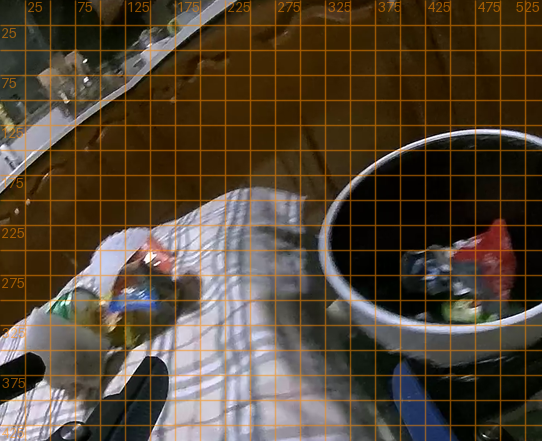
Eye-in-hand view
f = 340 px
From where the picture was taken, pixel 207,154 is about 1326 mm away.
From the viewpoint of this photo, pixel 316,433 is 151 mm away.
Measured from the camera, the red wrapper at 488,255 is 253 mm away.
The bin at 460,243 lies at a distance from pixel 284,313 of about 187 mm.
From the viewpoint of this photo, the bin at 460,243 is 295 mm away.
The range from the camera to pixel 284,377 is 181 mm.
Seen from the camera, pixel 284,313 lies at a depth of 242 mm.
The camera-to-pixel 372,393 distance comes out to 211 mm.
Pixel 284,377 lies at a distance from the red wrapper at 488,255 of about 205 mm.
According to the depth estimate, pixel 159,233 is 460 mm from the camera.
